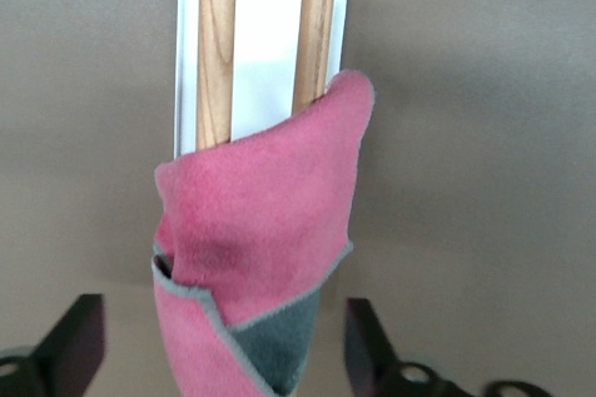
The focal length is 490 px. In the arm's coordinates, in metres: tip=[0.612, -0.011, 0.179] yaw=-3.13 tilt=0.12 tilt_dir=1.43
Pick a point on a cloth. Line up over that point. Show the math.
Cloth: pixel (252, 234)
Where the gripper would land: (232, 265)
Offset right in the picture ≈ 0.009 m
Offset up in the picture ≈ 0.012 m
Picture right, in the arm's axes = (cos(yaw), sin(yaw)) = (cos(-3.13), sin(-3.13)) = (-1.000, -0.012)
Picture up, in the arm's axes = (-sin(yaw), cos(yaw)) = (0.012, -1.000)
Move = offset right × picture right + offset up × picture up = 0.009 × (-1.000, -0.012) + 0.012 × (0.012, -1.000) = (-0.009, -0.012) m
Goal = tip + move = (0.612, -0.011) + (-0.009, -0.012) = (0.603, -0.023) m
Distance to move = √((-0.009)² + (-0.012)²) = 0.015 m
Lined up before moving (within 0.02 m)? 0.015 < 0.02, so yes
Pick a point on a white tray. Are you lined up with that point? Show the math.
White tray: pixel (268, 5)
Where the gripper would land: (232, 265)
Offset right in the picture ≈ 0.019 m
Offset up in the picture ≈ 0.118 m
Picture right, in the arm's axes = (cos(yaw), sin(yaw)) = (cos(-3.13), sin(-3.13)) = (-1.000, -0.012)
Picture up, in the arm's axes = (-sin(yaw), cos(yaw)) = (0.012, -1.000)
Move = offset right × picture right + offset up × picture up = 0.019 × (-1.000, -0.012) + 0.118 × (0.012, -1.000) = (-0.018, -0.118) m
Goal = tip + move = (0.612, -0.011) + (-0.018, -0.118) = (0.594, -0.129) m
Distance to move = √((-0.018)² + (-0.118)²) = 0.119 m
Lined up (within 0.02 m)? 0.119 ≥ 0.02, so no
